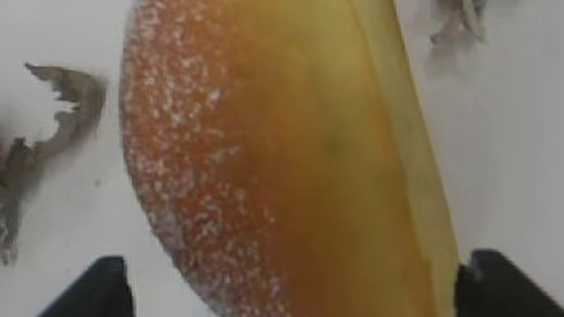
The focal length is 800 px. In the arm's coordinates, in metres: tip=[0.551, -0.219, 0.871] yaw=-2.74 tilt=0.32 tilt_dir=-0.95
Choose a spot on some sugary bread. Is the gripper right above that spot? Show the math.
Sugary bread: at (280, 109)
Going straight down, the gripper lands at: (299, 232)
Error right in the picture ≈ -0.003 m
Error up in the picture ≈ 0.022 m
Picture right, in the arm's axes = (cos(yaw), sin(yaw)) = (cos(-2.74), sin(-2.74)) = (-0.920, -0.391)
Picture up, in the arm's axes = (-sin(yaw), cos(yaw)) = (0.391, -0.920)
Move = error right × picture right + error up × picture up = -0.003 × (-0.920, -0.391) + 0.022 × (0.391, -0.920) = (0.011, -0.019) m
New position = tip + move = (0.551, -0.219) + (0.011, -0.019) = (0.562, -0.238) m
Length of the move = √(0.011² + (-0.019)²) = 0.022 m
Lined up (within 0.02 m)? 0.022 ≥ 0.02, so no
